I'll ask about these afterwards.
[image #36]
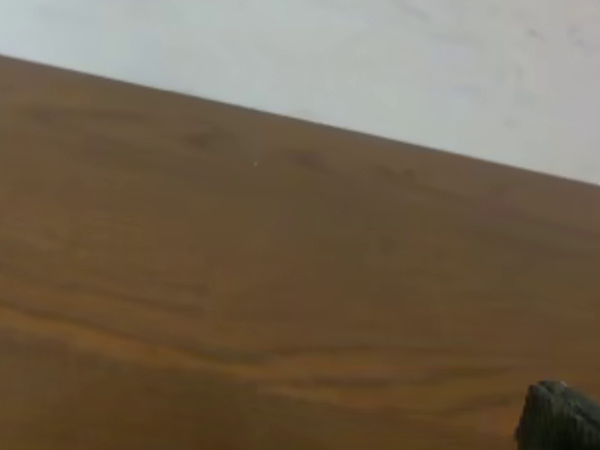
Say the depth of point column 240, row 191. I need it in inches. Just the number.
19.0
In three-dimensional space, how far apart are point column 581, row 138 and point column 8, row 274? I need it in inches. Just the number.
21.7
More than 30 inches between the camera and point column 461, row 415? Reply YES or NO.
NO
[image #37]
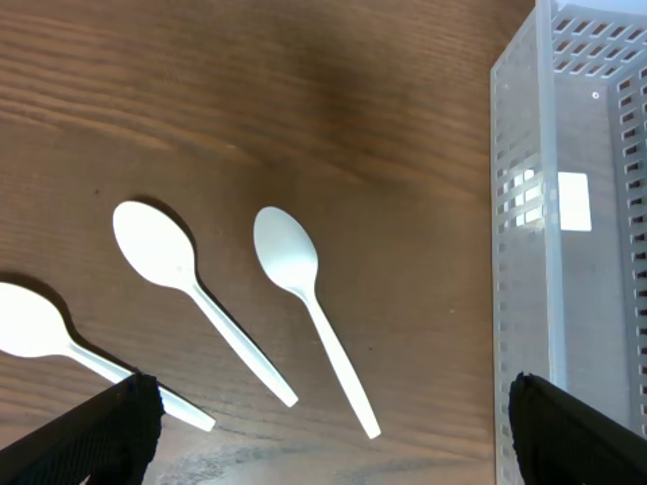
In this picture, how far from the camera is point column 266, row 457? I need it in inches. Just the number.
11.0
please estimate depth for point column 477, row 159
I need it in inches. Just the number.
13.0
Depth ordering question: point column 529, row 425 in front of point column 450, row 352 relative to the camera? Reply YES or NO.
YES
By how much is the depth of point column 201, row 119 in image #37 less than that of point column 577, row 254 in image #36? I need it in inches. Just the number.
9.3
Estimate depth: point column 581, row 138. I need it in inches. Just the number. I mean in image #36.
26.0
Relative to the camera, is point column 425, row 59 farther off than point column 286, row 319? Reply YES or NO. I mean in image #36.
YES
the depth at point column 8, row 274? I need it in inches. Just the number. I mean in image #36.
13.4
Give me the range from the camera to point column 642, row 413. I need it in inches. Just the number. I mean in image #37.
11.8
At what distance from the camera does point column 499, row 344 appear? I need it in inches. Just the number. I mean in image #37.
11.7
